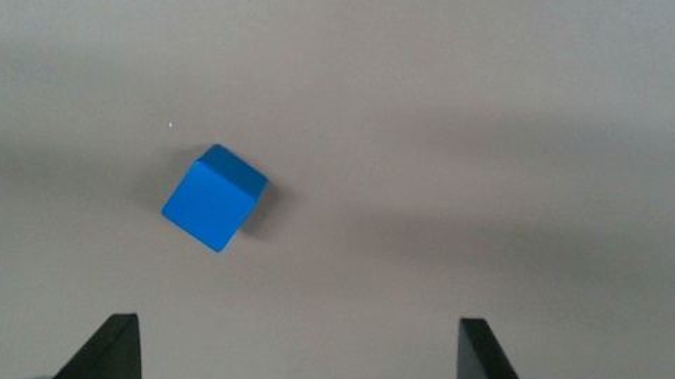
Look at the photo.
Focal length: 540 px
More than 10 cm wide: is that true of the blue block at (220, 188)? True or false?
false
